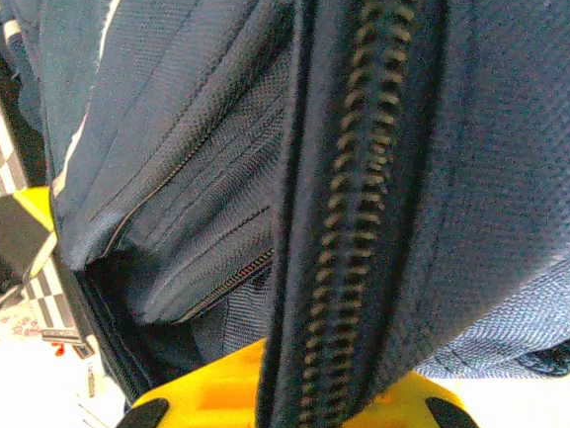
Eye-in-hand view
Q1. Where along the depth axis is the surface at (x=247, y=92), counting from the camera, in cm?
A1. 9.6 cm

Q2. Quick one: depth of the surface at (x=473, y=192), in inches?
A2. 2.5 in

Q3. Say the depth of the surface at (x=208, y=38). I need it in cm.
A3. 9.2 cm

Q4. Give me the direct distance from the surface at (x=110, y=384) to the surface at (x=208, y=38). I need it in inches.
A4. 21.6 in

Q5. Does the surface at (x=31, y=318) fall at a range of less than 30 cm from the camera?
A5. no

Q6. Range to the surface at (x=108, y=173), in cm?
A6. 15.1 cm

